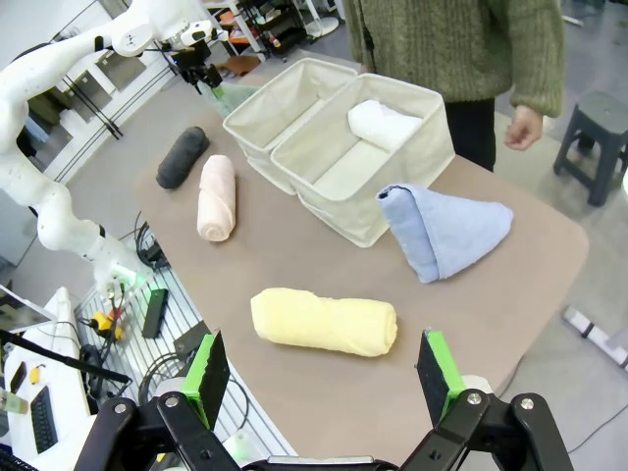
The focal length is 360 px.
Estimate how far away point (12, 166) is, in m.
0.62
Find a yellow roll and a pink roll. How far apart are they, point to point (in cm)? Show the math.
Yellow roll: at (323, 321), depth ~ 51.8 cm
Pink roll: at (216, 195), depth ~ 76.8 cm
Offset across the image ~ 32.1 cm
Depth offset = 76.8 - 51.8 = 25.0 cm
Straight-line distance = sqrt(offset across the image**2 + depth offset**2) = sqrt(32.1**2 + 25.0**2) = 40.7 cm
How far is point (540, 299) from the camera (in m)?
0.47
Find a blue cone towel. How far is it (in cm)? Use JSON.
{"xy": [446, 231], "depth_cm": 48.2}
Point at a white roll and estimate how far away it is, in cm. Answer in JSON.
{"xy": [384, 124], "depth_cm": 67.4}
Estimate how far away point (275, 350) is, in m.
0.60
